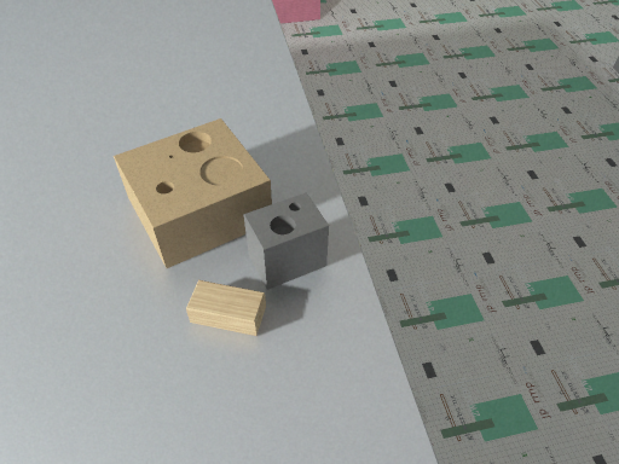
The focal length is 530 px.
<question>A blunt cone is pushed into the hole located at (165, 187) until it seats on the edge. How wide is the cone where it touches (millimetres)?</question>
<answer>19</answer>
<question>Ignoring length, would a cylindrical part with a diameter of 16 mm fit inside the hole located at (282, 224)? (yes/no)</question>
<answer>Yes</answer>
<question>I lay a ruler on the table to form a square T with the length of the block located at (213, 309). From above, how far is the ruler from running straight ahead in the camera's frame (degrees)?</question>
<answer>13</answer>
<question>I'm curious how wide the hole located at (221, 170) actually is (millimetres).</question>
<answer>47</answer>
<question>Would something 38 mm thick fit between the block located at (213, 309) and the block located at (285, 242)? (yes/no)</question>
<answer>No</answer>
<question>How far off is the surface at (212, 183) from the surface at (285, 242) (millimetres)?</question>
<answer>116</answer>
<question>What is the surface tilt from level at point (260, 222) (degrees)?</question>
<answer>0</answer>
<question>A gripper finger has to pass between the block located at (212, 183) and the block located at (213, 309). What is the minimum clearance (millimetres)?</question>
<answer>50</answer>
